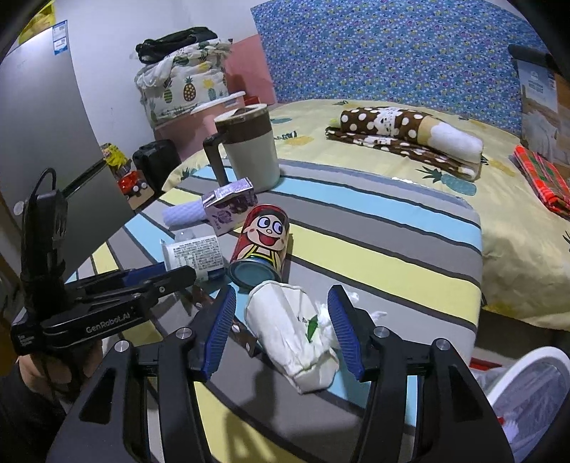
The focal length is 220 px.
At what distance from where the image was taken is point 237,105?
1.065 metres

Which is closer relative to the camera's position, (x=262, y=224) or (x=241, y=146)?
(x=262, y=224)

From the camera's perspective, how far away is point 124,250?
1.053ft

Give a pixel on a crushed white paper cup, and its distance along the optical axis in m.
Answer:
(295,335), 0.135 m

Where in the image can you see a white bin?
(527, 392)

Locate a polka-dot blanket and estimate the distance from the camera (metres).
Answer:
(392,128), 0.515 metres

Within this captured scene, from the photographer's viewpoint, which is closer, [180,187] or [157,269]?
[157,269]

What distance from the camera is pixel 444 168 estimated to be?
1.415ft

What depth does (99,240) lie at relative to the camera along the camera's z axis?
0.675 metres

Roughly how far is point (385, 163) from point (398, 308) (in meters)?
0.454

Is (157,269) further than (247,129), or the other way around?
(247,129)

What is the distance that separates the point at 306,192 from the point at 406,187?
0.158 meters

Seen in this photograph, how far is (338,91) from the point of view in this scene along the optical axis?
108.6 cm

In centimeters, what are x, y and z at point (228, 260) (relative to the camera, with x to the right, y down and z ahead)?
(-6.0, 2.9, 25.6)

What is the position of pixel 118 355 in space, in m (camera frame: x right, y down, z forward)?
(-0.059, 0.044, 0.055)

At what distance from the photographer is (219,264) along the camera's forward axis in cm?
21.3

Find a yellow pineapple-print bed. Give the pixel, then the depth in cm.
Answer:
[386,163], 49.9 cm

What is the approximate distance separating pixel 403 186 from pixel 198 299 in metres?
0.322

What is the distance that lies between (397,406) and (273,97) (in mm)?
1652

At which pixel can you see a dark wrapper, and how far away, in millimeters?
(245,338), 165 millimeters

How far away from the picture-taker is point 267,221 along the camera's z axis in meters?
0.218

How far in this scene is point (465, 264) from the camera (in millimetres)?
173
